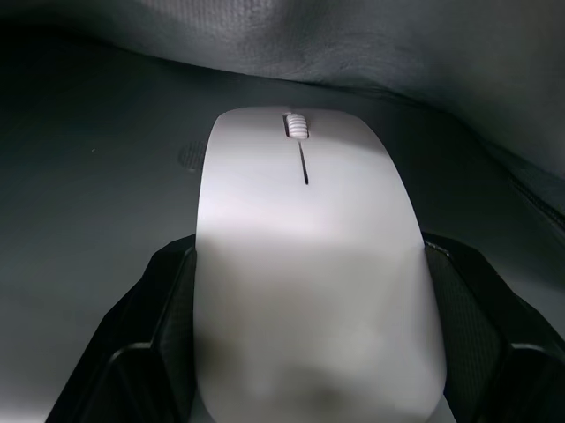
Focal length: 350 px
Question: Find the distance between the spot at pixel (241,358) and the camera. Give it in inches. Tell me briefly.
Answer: Along the camera's viewing axis, the spot at pixel (241,358) is 2.8 inches out.

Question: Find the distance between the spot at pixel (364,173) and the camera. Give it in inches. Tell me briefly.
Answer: Along the camera's viewing axis, the spot at pixel (364,173) is 3.7 inches out.

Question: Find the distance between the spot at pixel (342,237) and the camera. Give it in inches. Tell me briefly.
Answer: Along the camera's viewing axis, the spot at pixel (342,237) is 3.2 inches out.

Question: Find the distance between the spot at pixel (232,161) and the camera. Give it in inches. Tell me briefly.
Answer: Along the camera's viewing axis, the spot at pixel (232,161) is 3.7 inches out.

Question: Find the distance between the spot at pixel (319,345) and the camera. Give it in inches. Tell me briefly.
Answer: Along the camera's viewing axis, the spot at pixel (319,345) is 2.8 inches out.

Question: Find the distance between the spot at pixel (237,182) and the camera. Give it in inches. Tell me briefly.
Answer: Along the camera's viewing axis, the spot at pixel (237,182) is 3.5 inches out.

